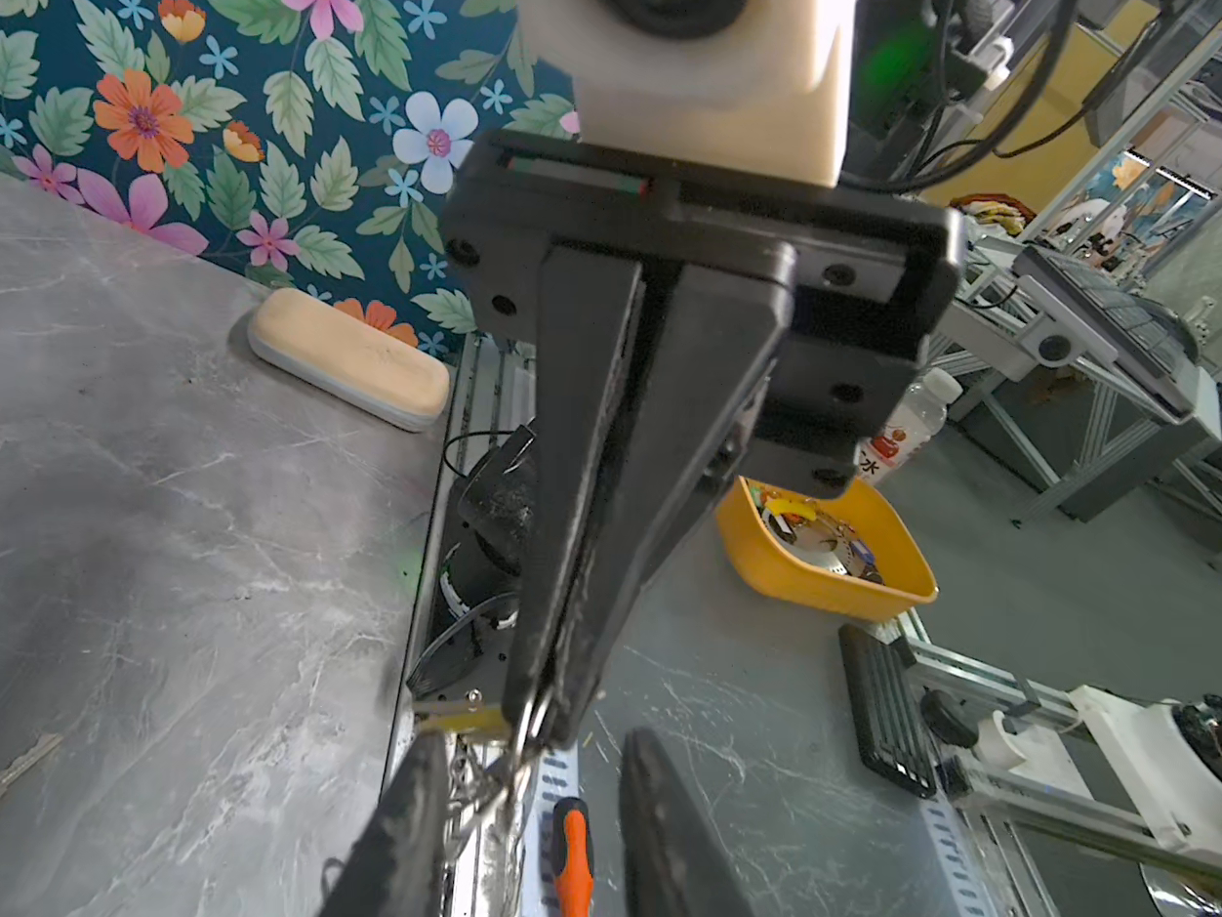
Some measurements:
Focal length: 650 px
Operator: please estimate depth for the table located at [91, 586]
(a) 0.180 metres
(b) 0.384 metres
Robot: (b) 0.384 metres
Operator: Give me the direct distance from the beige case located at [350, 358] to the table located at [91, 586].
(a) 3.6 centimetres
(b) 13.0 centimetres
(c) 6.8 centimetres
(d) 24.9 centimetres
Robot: (d) 24.9 centimetres
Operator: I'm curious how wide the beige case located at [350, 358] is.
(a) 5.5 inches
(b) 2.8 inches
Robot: (b) 2.8 inches
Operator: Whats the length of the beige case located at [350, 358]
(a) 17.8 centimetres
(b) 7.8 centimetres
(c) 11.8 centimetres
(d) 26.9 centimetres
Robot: (a) 17.8 centimetres
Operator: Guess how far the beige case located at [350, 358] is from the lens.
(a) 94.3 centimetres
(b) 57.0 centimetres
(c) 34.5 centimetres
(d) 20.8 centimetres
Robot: (b) 57.0 centimetres
